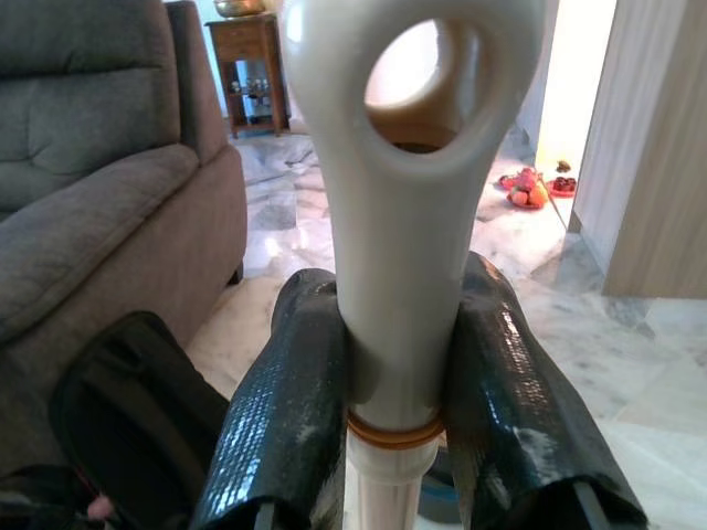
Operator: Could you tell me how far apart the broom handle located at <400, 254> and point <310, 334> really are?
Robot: 1.8 centimeters
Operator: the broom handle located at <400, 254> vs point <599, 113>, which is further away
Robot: point <599, 113>
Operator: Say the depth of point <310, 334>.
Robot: 6.7 centimeters
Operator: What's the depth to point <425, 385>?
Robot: 8.2 centimeters
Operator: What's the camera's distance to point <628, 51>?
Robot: 119.2 centimeters
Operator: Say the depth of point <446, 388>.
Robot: 7.8 centimeters
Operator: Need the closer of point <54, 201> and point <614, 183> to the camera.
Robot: point <54, 201>
